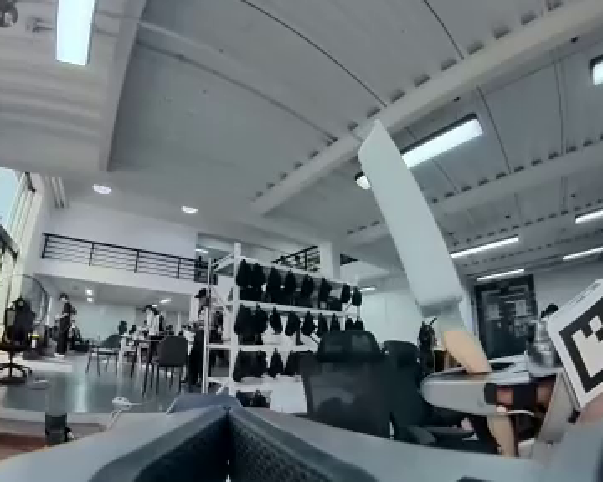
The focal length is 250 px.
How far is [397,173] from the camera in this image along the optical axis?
0.823ft

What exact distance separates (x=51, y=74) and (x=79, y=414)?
2.978 meters

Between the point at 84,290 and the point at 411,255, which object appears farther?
the point at 84,290

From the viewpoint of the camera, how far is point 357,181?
251.6 centimetres

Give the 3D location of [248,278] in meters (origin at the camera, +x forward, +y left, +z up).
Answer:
(2.326, 0.484, -0.351)

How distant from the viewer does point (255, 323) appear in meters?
2.201

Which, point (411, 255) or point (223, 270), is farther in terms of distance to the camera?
point (223, 270)

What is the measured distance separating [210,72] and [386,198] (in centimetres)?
195.0

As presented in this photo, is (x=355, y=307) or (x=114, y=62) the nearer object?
(x=114, y=62)

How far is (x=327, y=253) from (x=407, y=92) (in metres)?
2.598

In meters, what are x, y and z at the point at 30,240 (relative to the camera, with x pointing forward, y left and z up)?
(3.106, 5.042, 0.241)

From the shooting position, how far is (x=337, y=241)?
14.059ft

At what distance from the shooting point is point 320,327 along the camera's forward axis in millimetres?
2810

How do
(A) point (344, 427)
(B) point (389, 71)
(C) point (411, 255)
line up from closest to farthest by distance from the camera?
(C) point (411, 255)
(A) point (344, 427)
(B) point (389, 71)

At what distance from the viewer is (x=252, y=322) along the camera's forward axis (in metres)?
2.177

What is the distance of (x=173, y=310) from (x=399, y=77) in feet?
16.550

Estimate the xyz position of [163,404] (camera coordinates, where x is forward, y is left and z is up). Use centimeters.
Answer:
(217.7, 146.8, -184.3)

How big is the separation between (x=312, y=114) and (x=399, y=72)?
0.756 m

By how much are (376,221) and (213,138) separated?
2.809 metres

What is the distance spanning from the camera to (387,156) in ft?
0.851

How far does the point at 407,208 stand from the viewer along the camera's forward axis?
0.788 feet

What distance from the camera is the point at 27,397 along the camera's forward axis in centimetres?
128.1

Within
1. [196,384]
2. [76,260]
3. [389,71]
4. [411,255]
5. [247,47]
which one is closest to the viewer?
[411,255]
